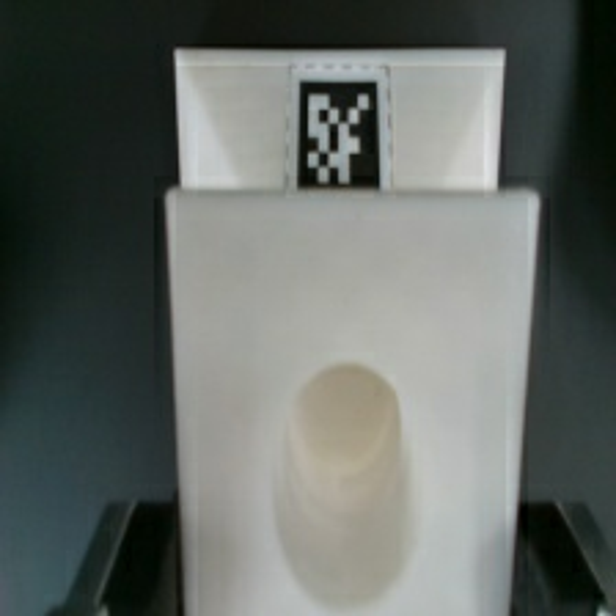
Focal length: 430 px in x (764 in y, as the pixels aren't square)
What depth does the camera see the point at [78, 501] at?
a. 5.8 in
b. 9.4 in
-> a.
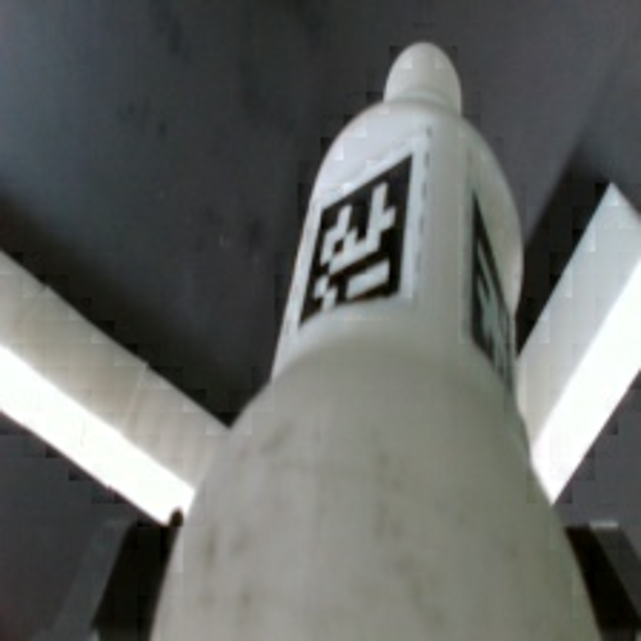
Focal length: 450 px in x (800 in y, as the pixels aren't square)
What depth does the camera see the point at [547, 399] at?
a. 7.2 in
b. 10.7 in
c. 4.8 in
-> a.
